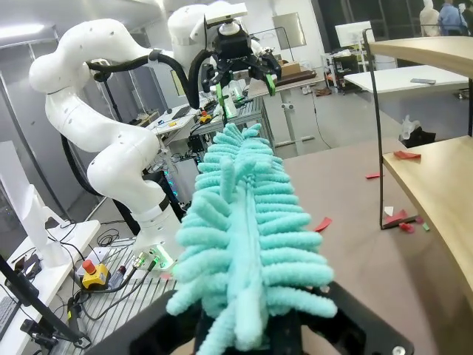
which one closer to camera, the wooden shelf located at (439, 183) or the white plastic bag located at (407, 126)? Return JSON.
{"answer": "wooden shelf"}
